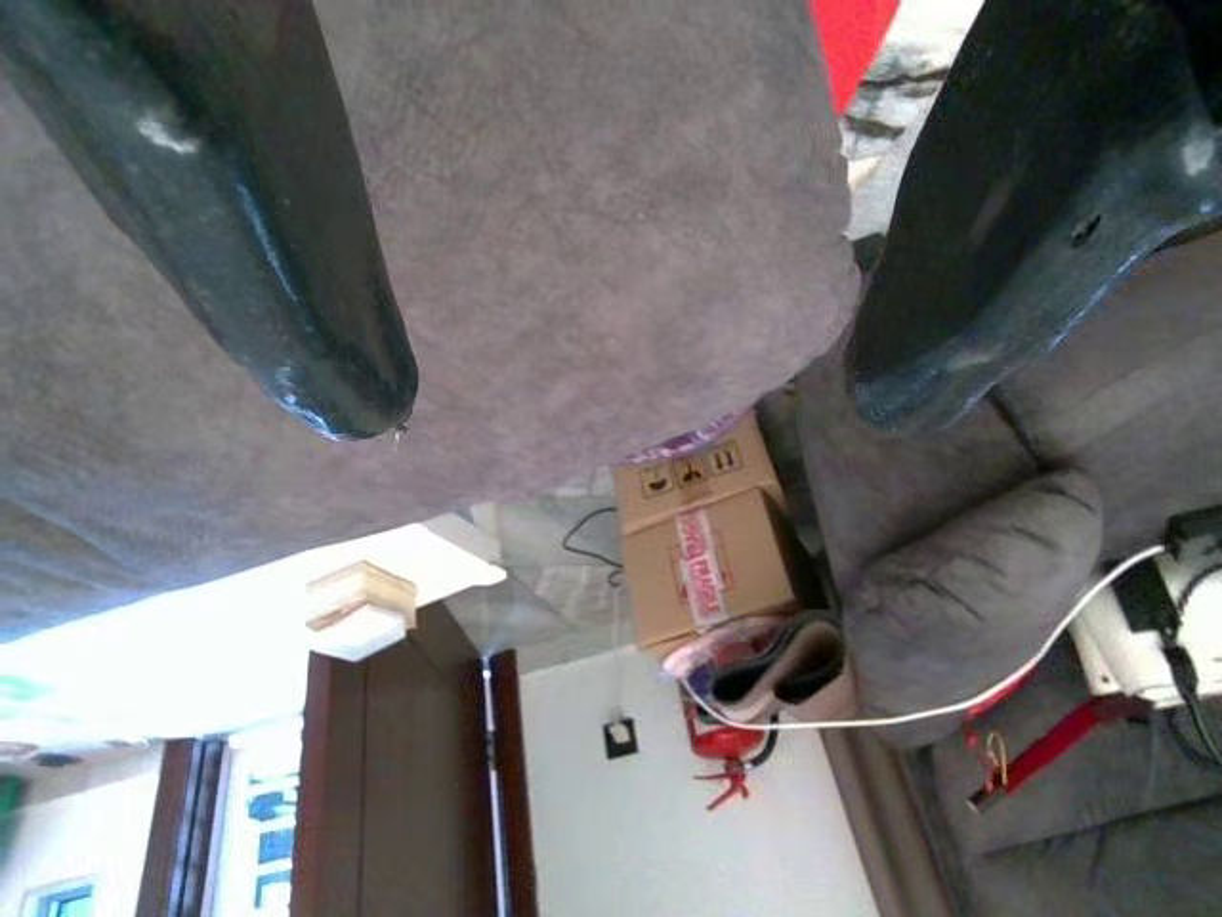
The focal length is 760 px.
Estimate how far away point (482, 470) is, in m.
0.377
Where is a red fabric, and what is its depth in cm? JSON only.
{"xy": [850, 27], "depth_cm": 39.4}
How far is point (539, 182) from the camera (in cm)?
27.5
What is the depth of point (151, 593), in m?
0.468
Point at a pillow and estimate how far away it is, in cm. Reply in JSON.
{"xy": [957, 606], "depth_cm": 75.6}
